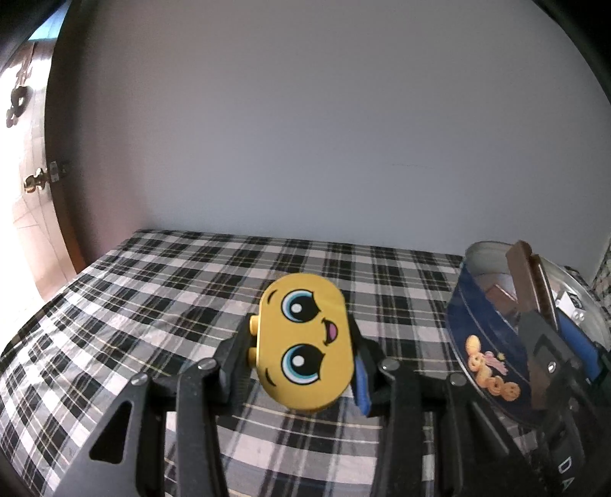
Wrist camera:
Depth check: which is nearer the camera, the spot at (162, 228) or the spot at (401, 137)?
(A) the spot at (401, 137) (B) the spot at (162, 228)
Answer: A
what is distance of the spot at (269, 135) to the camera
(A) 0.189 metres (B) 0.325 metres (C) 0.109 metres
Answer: B
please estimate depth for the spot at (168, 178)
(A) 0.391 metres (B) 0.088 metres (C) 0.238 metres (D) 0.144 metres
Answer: A
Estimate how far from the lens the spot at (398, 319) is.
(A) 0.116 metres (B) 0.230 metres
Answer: B
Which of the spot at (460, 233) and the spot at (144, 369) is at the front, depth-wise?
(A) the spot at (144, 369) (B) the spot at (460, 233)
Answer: A
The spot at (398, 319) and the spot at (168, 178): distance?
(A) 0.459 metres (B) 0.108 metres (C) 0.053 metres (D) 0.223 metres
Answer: A
